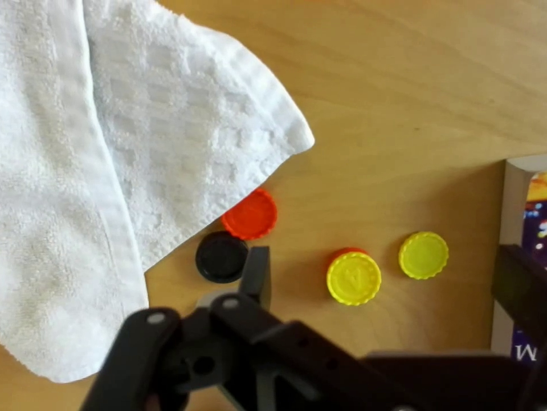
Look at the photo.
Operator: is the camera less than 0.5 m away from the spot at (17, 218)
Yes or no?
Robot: yes
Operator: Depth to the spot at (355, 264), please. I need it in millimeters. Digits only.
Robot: 245
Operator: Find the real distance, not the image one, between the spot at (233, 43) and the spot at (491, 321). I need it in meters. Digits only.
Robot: 0.245
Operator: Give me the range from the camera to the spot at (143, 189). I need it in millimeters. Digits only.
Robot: 231
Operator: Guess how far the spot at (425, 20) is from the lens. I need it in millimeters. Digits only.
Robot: 213
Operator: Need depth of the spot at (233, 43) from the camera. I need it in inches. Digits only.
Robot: 7.5
